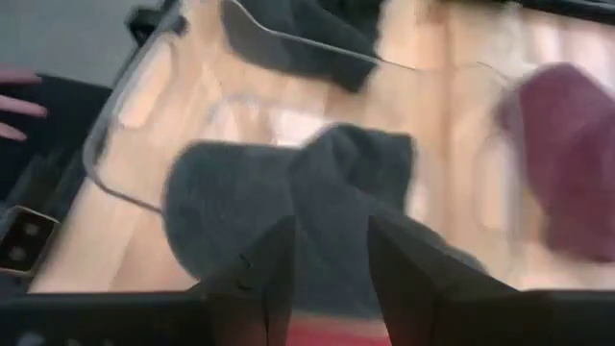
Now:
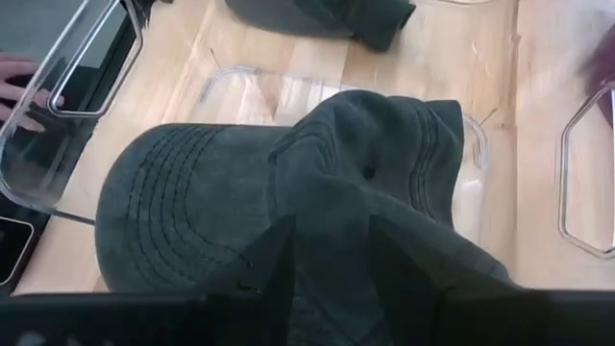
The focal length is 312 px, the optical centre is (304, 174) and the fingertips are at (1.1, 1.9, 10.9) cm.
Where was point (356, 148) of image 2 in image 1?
[343, 165]
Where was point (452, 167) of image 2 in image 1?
[406, 179]
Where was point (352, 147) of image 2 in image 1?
[340, 164]
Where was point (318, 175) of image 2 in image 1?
[329, 182]
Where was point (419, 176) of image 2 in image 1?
[386, 184]
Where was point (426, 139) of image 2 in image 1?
[390, 161]
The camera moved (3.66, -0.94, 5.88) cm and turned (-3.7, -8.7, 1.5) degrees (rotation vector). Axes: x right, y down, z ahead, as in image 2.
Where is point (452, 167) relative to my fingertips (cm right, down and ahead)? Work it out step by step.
Same point in image 1: (406, 179)
Lens distortion: small
Without the rotation = (406, 179) rotated by (3.7, 8.7, -1.5) degrees = (462, 155)
Shift in y = 155 − 167 = -12 px
Pixels from centre = 155 − 174 = -19 px
Depth = (focal length × move down − pixels from centre × move ahead) ÷ shift = (312 × (-0.94) − (-19) × 5.88) ÷ (-12) = (-293.28 − (-111.72)) ÷ (-12) = -181.56 ÷ (-12) = 15.1 cm
Right of the camera = (x − centre x) × depth ÷ focal length = (452 − 304) × 15.1 ÷ 312 = 7.2 cm
Down from the camera = (y − centre y) × depth ÷ focal length = (167 − 174) × 15.1 ÷ 312 = -0.3 cm
Offset = (right, down, depth) − fingertips = (7.2, -0.3, 15.1) − (1.1, 1.9, 10.9) = (6.1, -2.2, 4.2) cm
Would closing now pinch that exact spot? no
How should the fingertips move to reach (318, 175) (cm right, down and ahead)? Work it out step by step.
Same point in image 1: (329, 182)
Lens distortion: small
Without the rotation = (329, 182) rotated by (3.7, 8.7, -1.5) degrees = (378, 160)
Shift in x = 378 − 318 = 60 px
Pixels from centre = 378 − 304 = 74 px
Depth = (focal length × move right − pixels from centre × move ahead) ÷ shift = (312 × 3.66 − 74 × 5.88) ÷ 60 = (1141.92 − 435.12) ÷ 60 = 706.8 ÷ 60 = 11.8 cm
Right of the camera = (x − centre x) × depth ÷ focal length = (318 − 304) × 11.8 ÷ 312 = 0.5 cm
Down from the camera = (y − centre y) × depth ÷ focal length = (175 − 174) × 11.8 ÷ 312 = 0.0 cm
Offset = (right, down, depth) − fingertips = (0.5, 0.0, 11.8) − (1.1, 1.9, 10.9) = (-0.6, -1.9, 0.9) cm
Would closing now pinch that exact spot? maybe
